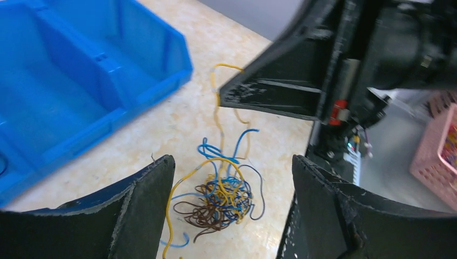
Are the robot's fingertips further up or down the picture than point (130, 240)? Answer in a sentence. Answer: The robot's fingertips are further up in the picture.
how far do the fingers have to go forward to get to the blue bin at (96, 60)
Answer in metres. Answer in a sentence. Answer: The blue bin at (96, 60) is 0.217 m ahead.
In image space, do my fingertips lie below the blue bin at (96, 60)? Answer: Yes.
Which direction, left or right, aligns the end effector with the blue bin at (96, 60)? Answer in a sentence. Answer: For the blue bin at (96, 60), it's left.
